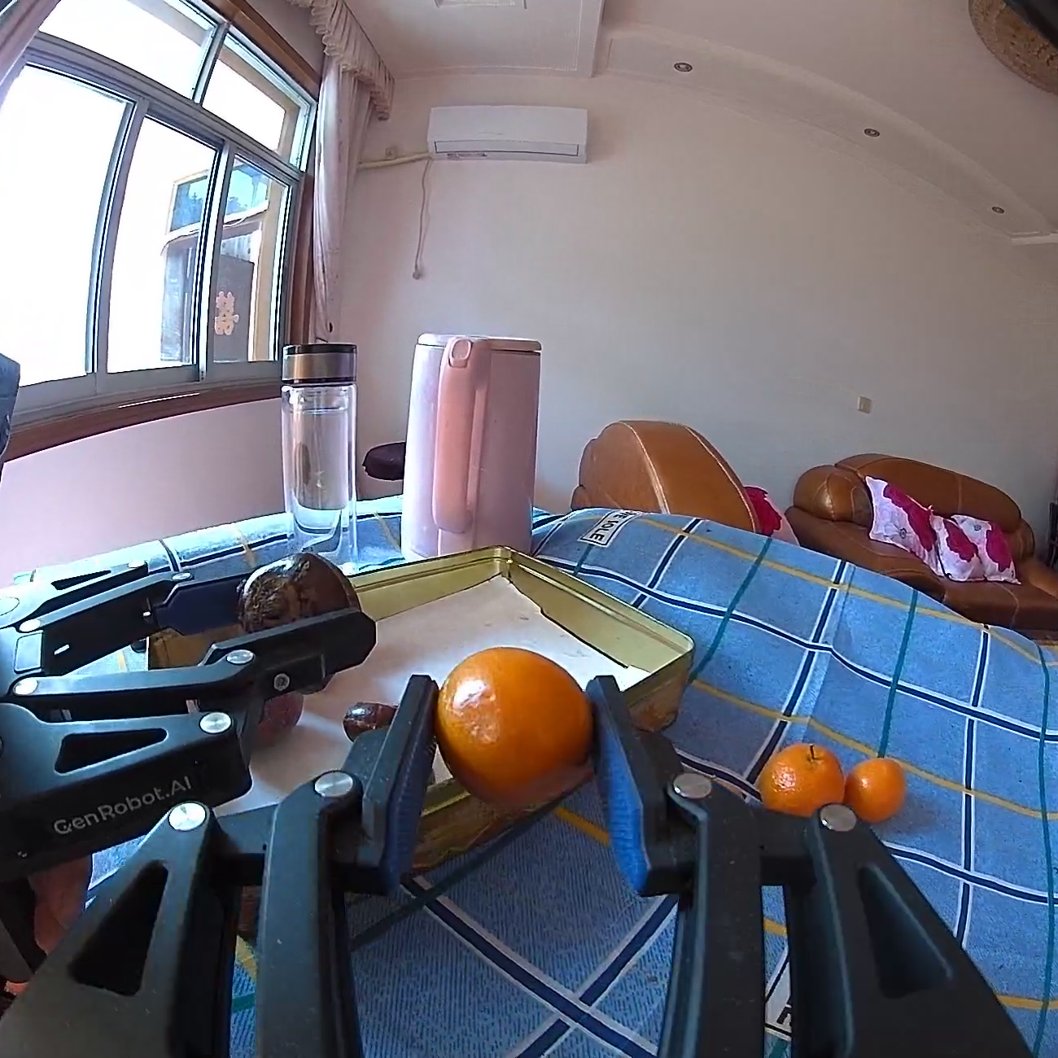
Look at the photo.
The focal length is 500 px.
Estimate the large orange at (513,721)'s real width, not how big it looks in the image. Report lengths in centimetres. 3.2 centimetres
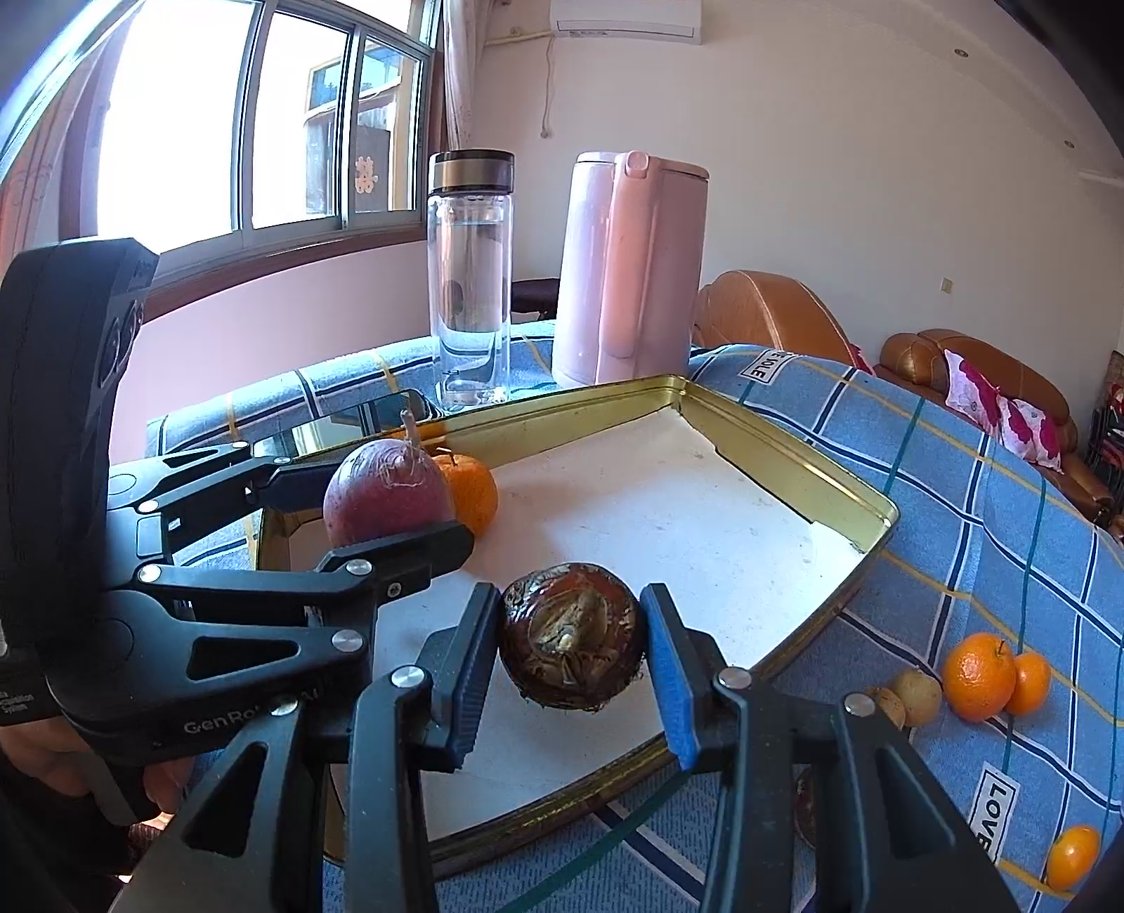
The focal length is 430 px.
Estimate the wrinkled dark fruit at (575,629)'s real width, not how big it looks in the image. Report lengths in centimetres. 3.6 centimetres
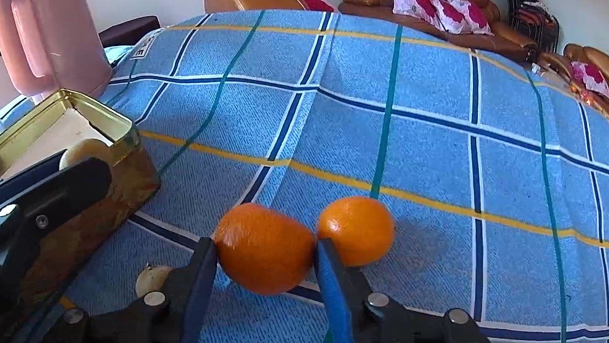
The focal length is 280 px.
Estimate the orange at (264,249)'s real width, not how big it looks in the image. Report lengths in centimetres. 4.4 centimetres
